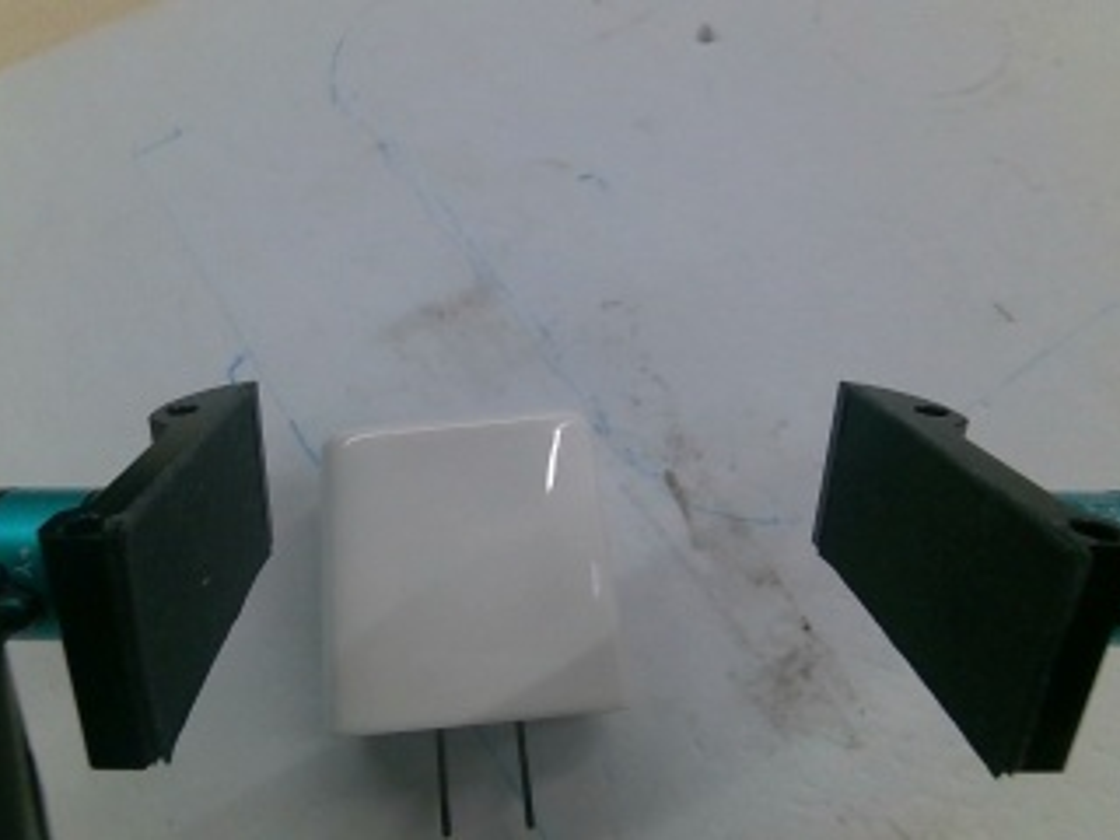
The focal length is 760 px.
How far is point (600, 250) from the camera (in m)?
0.175
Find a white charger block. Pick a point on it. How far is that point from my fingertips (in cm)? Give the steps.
Where the fingertips would meet: pixel (544, 433), depth ≈ 11.2 cm
White charger block: pixel (467, 547), depth ≈ 12.0 cm
Ahead = object depth − fingertip depth = 12.0 − 11.2 = 0.8 cm
Right of the fingertips ≈ -1.1 cm
Down from the fingertips ≈ 1.8 cm
Straight-line distance = √(ahead² + right² + down²) = √(0.8² + (-1.1)² + 1.8²) = 2.3 cm
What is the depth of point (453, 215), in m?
0.180
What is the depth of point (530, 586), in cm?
11.7
